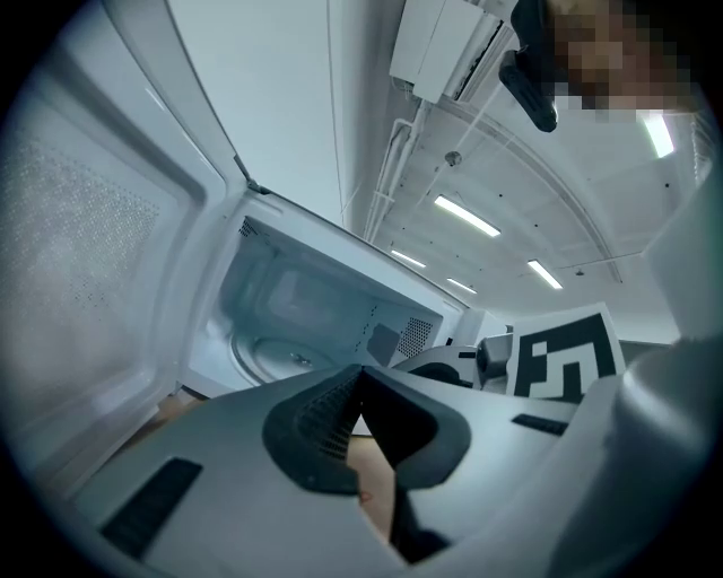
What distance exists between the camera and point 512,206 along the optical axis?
238.1cm

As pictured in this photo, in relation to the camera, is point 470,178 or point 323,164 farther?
point 470,178

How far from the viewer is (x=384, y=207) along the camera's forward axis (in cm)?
305.5

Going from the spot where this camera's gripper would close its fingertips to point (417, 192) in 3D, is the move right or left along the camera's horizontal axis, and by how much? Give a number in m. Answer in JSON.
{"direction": "right", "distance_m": 1.239}

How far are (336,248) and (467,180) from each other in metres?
3.58

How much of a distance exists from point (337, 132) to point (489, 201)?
3064 mm

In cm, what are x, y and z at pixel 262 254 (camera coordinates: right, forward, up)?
(-19.7, 31.2, 6.8)

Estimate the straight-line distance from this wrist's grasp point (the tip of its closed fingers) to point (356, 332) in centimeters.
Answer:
35.4

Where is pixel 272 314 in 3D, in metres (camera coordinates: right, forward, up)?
(-0.216, 0.390, -0.064)

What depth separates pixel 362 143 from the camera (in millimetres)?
1737

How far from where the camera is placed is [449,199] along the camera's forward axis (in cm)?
229.9

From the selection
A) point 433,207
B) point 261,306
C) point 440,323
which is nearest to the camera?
point 440,323

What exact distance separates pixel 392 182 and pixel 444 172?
119.2 centimetres

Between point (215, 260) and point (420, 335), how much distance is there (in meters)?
0.28

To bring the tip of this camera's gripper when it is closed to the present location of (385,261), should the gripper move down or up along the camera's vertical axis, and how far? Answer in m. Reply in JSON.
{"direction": "up", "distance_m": 0.083}

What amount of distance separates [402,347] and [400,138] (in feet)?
7.43

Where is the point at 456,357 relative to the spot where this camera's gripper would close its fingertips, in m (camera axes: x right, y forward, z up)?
(0.079, 0.027, -0.009)

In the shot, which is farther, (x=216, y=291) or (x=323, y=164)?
(x=323, y=164)

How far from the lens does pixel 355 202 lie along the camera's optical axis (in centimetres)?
294.8

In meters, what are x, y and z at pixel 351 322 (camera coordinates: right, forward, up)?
(-0.025, 0.456, -0.092)

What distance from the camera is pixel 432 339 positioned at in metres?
0.23

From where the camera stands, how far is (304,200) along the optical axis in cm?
131.7

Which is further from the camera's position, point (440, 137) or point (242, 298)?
point (440, 137)

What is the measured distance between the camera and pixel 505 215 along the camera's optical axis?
2656mm

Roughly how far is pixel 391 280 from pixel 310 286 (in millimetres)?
284

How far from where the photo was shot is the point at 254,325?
338 millimetres

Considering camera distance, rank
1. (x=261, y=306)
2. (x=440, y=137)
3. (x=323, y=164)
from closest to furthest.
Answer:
(x=261, y=306), (x=323, y=164), (x=440, y=137)
